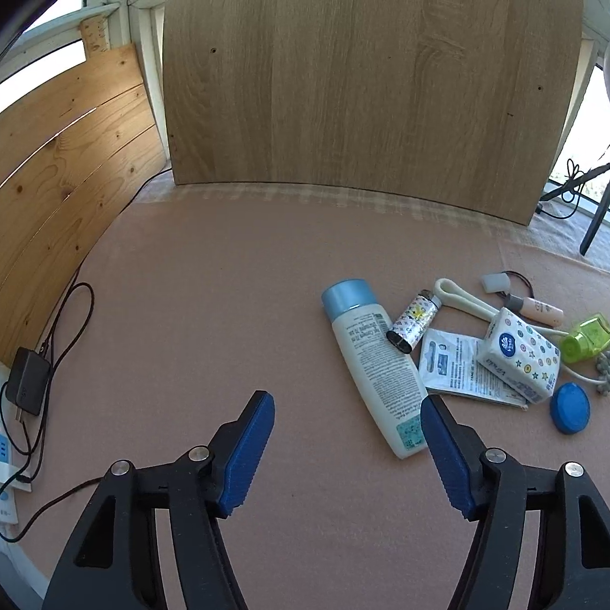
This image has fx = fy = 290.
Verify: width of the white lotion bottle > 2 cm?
Yep

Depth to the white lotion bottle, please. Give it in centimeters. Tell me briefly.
Estimated at 19.3 cm.

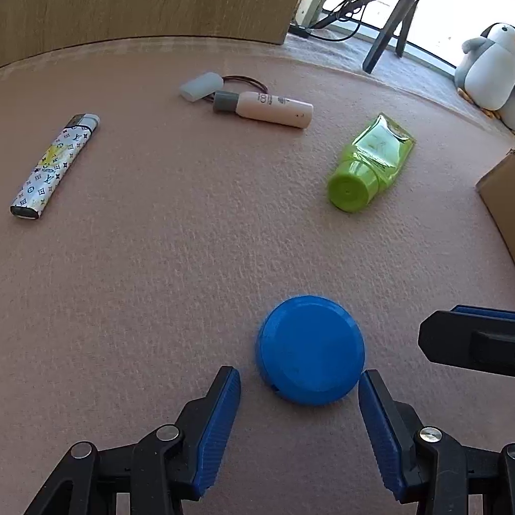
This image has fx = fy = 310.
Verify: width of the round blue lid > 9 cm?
Nope

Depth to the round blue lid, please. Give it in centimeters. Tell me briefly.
Estimated at 13.0 cm.

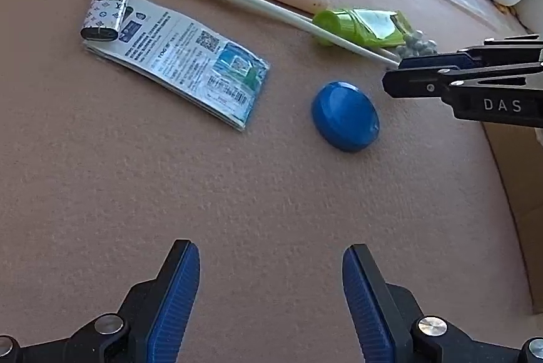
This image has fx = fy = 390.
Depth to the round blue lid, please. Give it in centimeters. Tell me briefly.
Estimated at 25.3 cm.

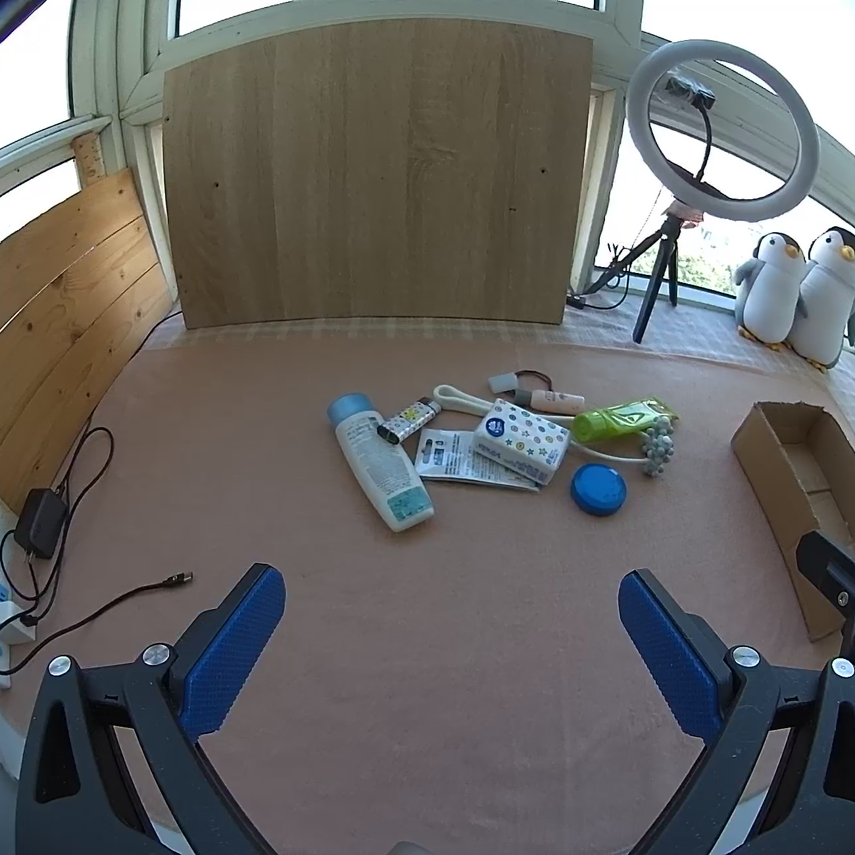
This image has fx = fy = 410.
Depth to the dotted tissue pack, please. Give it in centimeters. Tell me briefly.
Estimated at 33.7 cm.

